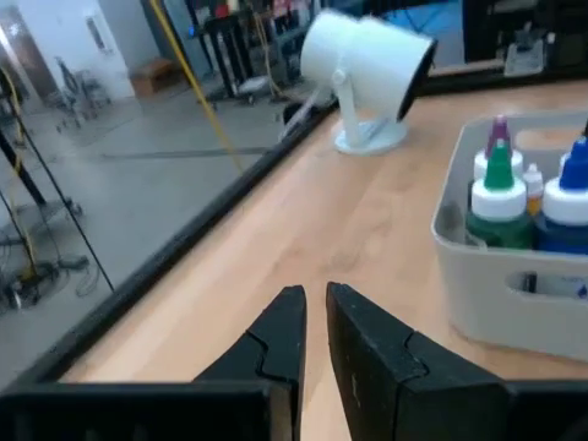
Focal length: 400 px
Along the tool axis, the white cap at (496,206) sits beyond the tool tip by 11.6 centimeters.
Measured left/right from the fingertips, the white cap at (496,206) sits 11.4 centimeters to the right.
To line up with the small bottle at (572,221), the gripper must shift right.
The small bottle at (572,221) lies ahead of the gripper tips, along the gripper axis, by 9.9 centimeters.
